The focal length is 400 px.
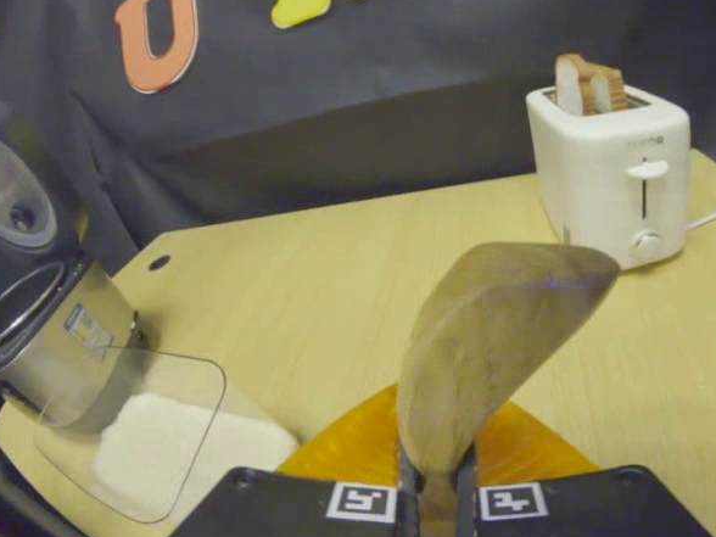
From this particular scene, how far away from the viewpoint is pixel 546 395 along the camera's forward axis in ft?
0.846

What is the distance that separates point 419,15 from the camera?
43.1 cm

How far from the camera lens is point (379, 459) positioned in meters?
0.097

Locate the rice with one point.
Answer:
(172,446)

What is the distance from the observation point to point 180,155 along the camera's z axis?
77.7 centimetres

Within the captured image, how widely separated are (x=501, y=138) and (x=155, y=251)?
76.0 centimetres

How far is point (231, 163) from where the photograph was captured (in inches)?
28.95

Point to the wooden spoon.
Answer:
(482, 335)

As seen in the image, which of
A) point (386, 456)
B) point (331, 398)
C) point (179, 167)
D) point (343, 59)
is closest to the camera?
point (386, 456)

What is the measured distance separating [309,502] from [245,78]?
0.707 meters

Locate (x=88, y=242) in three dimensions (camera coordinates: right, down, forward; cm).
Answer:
(-81.8, -6.2, 98.8)

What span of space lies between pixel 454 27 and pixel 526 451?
537mm

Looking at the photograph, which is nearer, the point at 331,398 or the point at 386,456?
the point at 386,456

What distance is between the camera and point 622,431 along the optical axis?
20.3cm

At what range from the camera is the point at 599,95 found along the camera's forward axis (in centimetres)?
29.2

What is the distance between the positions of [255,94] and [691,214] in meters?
0.686

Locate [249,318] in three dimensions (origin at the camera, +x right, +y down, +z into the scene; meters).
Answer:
(-0.134, 0.069, 0.474)

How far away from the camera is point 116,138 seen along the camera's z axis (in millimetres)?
841

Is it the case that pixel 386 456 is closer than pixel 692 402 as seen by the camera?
Yes
